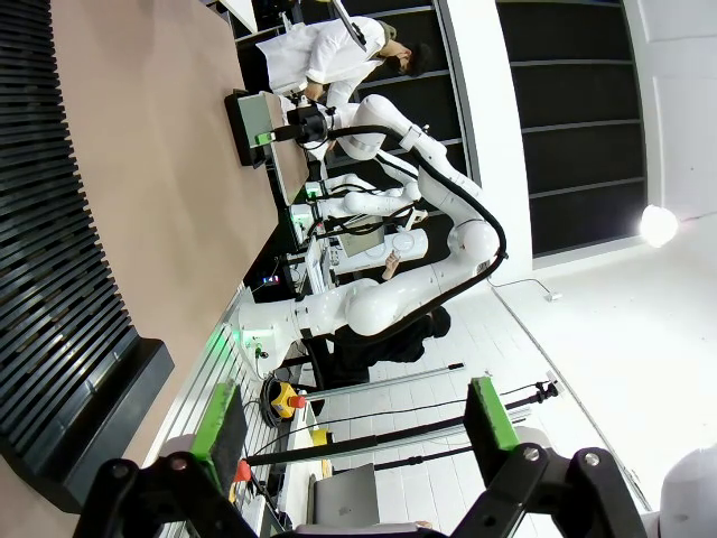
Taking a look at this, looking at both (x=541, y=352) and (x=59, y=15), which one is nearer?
(x=59, y=15)

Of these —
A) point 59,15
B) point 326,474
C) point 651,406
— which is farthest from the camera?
point 651,406

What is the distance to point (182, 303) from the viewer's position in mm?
470

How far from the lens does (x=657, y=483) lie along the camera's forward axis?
2.18m

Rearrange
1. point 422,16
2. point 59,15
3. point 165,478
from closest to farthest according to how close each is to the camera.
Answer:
point 165,478, point 59,15, point 422,16

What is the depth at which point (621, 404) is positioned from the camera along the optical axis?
9.689 ft

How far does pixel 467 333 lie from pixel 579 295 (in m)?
1.55

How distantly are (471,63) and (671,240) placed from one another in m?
3.97

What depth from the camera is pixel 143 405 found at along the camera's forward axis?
0.893ft

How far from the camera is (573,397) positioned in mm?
3138

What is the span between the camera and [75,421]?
0.21 metres

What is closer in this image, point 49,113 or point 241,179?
point 49,113

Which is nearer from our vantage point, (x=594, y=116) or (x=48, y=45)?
(x=48, y=45)

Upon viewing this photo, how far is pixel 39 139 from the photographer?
22.0 cm

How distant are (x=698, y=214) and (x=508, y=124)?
292.6 centimetres

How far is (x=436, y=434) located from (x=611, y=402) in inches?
124.99

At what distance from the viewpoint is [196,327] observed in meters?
0.49

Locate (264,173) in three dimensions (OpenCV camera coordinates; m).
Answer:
(-0.251, -0.274, 1.052)

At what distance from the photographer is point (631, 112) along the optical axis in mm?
4594

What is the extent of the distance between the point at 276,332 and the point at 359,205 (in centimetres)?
131.7

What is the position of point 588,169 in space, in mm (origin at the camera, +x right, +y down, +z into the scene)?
(3242, -1480, 4950)

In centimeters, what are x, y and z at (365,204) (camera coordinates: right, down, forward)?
(4.3, -39.4, 224.5)

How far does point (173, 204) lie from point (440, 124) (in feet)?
15.72
